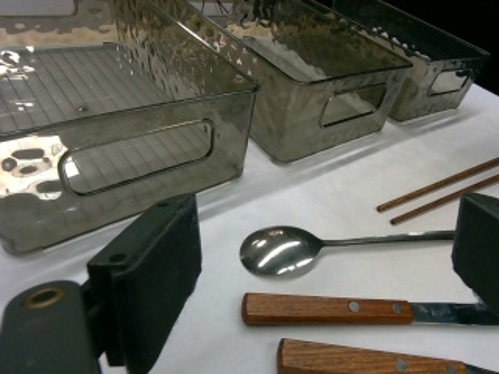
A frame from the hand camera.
Figure out the length of the knife handle at (267, 307). In centimetres, please.
Answer: It comes to about 9.7 cm.
What's the actual width across the knife handle at (267, 307) (centimetres)?
Answer: About 1.3 cm across.
Distance of the spoon at (281, 248) from the lens (centimetres)?
Answer: Approximately 22.0 cm.
If I'm looking through this camera, how far away is the knife handle at (267, 307) (centimetres)?
Answer: The depth is 17.8 cm.
